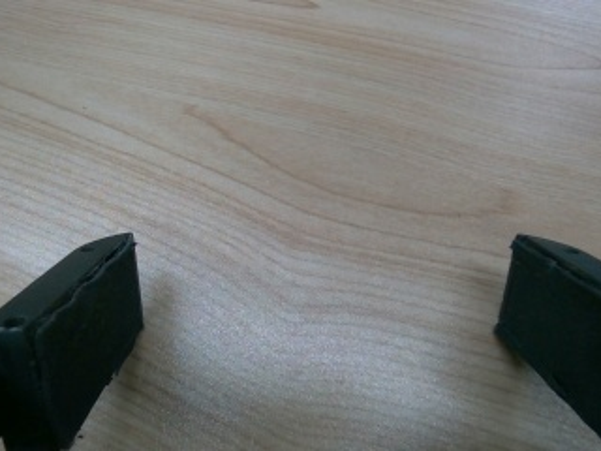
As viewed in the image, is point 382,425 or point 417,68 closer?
point 382,425

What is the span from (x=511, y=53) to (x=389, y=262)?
0.090m

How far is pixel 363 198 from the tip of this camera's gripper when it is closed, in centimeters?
1.9

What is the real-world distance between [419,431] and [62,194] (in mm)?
110

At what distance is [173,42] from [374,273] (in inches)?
4.08

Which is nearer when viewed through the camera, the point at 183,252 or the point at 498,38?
the point at 183,252

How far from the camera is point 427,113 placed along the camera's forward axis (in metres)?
0.128

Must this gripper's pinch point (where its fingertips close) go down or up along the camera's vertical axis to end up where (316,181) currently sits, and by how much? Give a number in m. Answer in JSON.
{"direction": "up", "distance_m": 0.019}

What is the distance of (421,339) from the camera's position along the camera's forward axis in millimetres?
98

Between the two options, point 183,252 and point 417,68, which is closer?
point 183,252

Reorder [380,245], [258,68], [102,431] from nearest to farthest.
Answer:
[102,431], [380,245], [258,68]

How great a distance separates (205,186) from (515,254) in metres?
0.078

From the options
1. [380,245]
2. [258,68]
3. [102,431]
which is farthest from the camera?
[258,68]

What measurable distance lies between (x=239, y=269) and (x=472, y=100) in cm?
9.0

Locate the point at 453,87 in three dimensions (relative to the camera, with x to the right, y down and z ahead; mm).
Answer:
(49, -44, 133)

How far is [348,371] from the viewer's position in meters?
0.094

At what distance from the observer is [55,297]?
59mm

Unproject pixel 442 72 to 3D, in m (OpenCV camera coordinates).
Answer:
(0.046, -0.050, 0.136)

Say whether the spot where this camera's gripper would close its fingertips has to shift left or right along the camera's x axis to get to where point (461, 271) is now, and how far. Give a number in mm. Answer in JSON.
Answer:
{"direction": "right", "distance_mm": 37}

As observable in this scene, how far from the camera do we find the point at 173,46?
0.452ft

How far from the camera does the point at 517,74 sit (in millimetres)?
136

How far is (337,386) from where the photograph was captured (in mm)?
93

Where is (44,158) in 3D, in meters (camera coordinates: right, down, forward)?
(-0.076, -0.020, 0.117)

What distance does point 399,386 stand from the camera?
0.093 m

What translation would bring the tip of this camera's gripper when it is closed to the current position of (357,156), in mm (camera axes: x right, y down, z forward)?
(12, -26, 8)

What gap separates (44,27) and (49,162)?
0.197 ft

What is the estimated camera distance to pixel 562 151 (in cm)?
12.3
